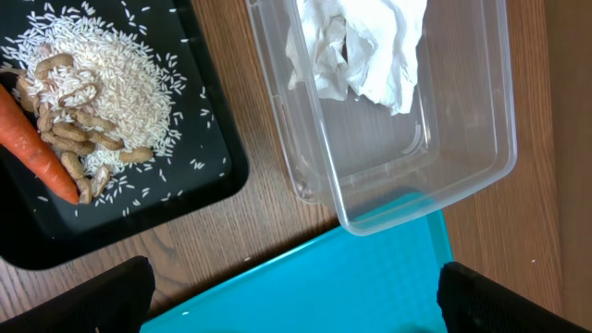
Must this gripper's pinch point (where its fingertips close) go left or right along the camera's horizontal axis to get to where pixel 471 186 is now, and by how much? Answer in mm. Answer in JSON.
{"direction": "right", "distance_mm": 153}

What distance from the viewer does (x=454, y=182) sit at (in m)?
0.270

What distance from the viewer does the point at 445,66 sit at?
31.4 centimetres

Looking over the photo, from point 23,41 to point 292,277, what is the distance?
313 millimetres

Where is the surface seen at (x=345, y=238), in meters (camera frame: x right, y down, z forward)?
(0.055, 0.081, 0.344)

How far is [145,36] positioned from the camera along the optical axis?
25.2cm

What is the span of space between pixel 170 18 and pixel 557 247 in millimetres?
629

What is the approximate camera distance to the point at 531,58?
0.411m

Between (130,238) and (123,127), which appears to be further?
(130,238)

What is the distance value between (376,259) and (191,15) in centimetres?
32.3

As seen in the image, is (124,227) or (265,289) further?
(265,289)

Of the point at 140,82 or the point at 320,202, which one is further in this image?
the point at 320,202

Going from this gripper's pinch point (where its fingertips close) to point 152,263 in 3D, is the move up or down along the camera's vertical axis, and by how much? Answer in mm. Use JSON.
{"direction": "down", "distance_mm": 56}

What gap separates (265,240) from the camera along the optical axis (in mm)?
314

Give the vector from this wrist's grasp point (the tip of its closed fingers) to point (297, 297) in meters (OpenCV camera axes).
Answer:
(0.001, 0.110, 0.237)

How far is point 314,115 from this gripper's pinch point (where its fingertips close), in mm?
132

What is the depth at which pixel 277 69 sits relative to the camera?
28.8 cm

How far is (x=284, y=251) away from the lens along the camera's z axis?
32.3cm

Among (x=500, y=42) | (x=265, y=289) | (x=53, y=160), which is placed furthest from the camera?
(x=265, y=289)

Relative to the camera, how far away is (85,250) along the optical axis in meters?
0.249

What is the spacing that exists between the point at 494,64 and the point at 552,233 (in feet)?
1.209

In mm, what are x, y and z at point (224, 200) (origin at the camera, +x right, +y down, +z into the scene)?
(-72, 32, 295)

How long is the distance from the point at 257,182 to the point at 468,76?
23.2 centimetres

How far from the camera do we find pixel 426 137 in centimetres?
35.8

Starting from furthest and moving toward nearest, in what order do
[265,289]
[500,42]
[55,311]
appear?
[265,289] > [500,42] > [55,311]

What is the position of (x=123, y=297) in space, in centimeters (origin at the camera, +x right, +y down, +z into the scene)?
(-4.6, 3.5, 8.0)

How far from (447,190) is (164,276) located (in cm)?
27.3
